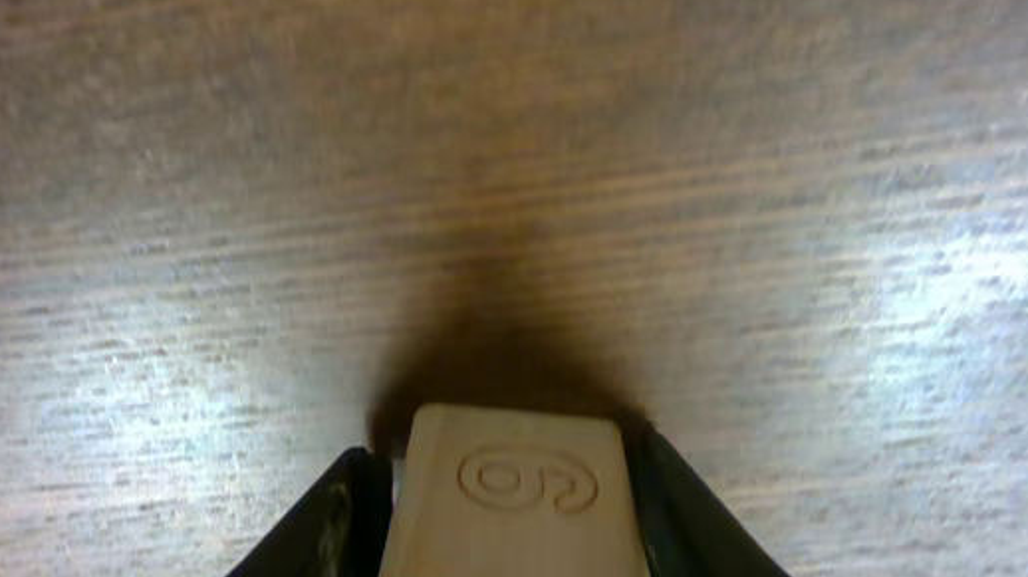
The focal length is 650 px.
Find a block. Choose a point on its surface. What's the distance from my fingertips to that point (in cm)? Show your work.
Where the fingertips would meet: at (481, 480), depth ≈ 9.5 cm
Block: at (514, 538), depth ≈ 7.2 cm
Ahead = object depth - fingertip depth = 7.2 - 9.5 = -2.3 cm
Right of the fingertips ≈ 0.4 cm
Down from the fingertips ≈ -0.2 cm
Straight-line distance = √(ahead² + right² + down²) = √((-2.3)² + 0.4² + (-0.2)²) = 2.3 cm
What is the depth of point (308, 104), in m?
0.08
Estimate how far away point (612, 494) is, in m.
0.08
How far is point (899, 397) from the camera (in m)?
0.09
